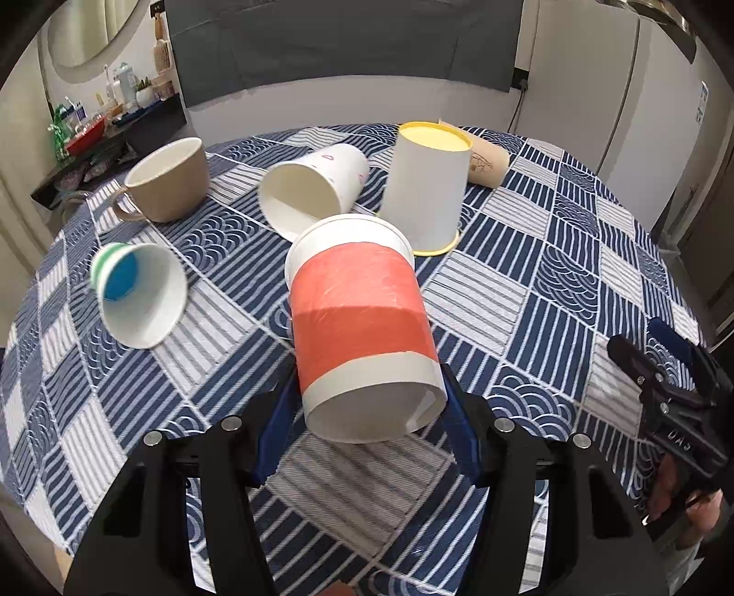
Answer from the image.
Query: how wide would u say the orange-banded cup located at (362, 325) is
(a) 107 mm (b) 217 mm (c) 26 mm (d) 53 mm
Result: (d) 53 mm
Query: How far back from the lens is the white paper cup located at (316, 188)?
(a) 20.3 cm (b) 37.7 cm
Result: (a) 20.3 cm
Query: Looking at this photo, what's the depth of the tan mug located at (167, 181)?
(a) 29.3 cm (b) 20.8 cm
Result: (b) 20.8 cm
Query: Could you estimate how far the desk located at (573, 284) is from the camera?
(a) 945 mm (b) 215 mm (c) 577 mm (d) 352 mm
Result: (b) 215 mm
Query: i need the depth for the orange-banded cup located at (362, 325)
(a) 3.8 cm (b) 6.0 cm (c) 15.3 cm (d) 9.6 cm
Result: (d) 9.6 cm
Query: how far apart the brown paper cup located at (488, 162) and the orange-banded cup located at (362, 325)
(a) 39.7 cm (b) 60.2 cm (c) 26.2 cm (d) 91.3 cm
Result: (c) 26.2 cm
